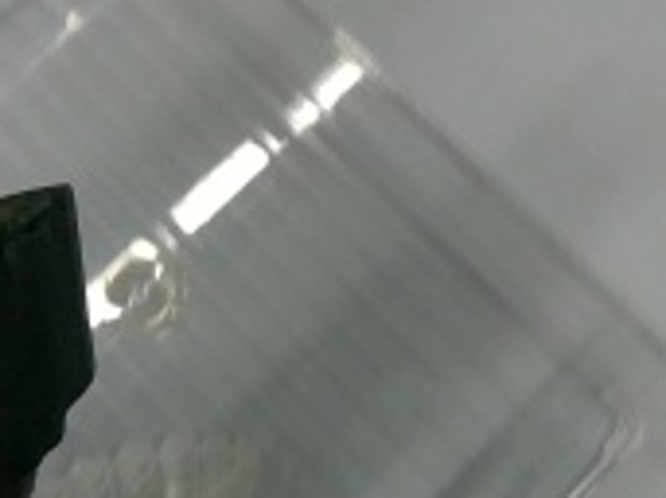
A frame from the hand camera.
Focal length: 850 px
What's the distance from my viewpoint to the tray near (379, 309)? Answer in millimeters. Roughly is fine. 247 mm
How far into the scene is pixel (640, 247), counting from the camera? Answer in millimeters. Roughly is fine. 242 mm
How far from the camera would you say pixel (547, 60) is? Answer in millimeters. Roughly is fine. 255 mm
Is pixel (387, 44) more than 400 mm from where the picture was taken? no
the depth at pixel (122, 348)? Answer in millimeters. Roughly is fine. 253 mm
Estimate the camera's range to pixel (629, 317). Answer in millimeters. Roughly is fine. 239 mm
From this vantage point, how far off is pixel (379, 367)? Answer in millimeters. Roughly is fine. 244 mm
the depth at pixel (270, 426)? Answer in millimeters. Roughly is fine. 245 mm
